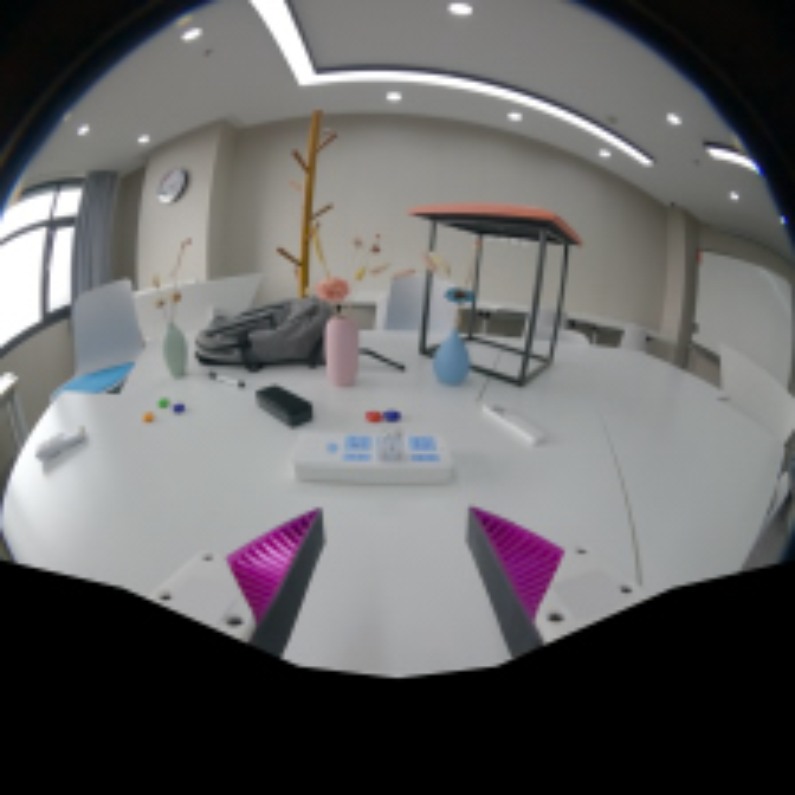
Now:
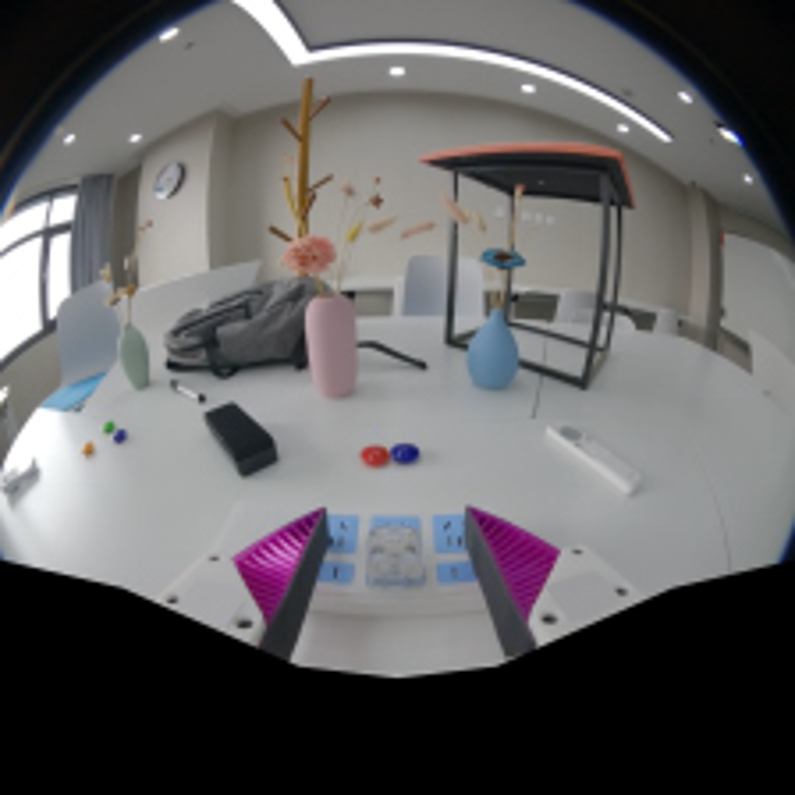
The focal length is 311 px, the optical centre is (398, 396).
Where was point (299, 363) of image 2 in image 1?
[313, 363]
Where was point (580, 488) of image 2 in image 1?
[500, 438]
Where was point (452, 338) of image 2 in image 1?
[425, 349]
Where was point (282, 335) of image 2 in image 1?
[301, 341]
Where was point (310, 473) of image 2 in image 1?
[334, 425]
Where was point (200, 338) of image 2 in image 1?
[235, 340]
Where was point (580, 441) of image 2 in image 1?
[504, 414]
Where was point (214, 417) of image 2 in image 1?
[265, 392]
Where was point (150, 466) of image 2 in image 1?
[215, 425]
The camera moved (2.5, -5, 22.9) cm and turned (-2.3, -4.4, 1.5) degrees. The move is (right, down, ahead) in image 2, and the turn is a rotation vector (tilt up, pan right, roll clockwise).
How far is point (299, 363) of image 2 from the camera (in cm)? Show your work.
In image 1: (313, 363)
Lens distortion: small
Corrected for the turn = (313, 363) rotated by (2.3, 4.4, -1.5) degrees = (337, 353)
Shift in x = 337 - 299 = 38 px
Pixels from centre = 337 - 398 = -61 px
Depth = (focal length * move right - pixels from centre * move ahead) / shift = (311 * 2.5 - (-61) * 22.9) / 38 = (777.5 - (-1396.9)) / 38 = 2174.4 / 38 = 57.2 cm
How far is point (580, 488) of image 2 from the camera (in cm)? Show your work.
In image 1: (500, 438)
Lens distortion: too large to triangulate
Depth: about 28.0 cm
